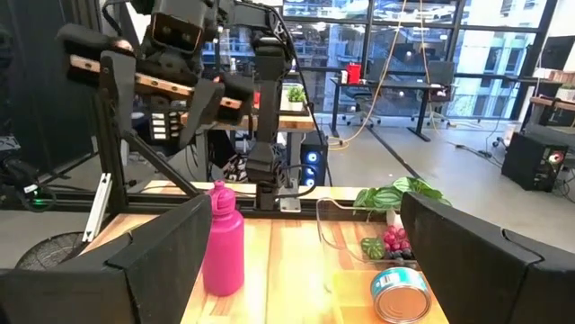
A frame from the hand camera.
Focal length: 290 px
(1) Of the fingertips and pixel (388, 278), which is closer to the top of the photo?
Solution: The fingertips
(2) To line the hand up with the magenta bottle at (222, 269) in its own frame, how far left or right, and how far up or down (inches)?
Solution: 4.4 in to the left, then 10.7 in down
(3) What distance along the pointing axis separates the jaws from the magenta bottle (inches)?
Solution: Approximately 10.9 in
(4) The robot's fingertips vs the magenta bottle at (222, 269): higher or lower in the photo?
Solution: Higher
